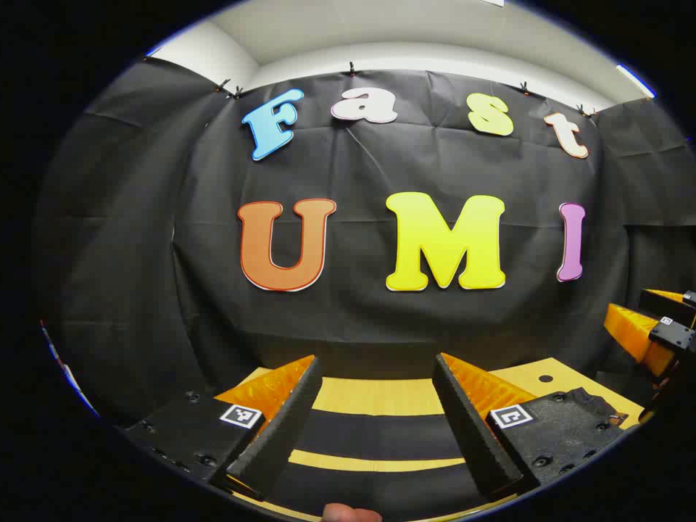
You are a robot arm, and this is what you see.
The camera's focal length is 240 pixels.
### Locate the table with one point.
<386, 395>

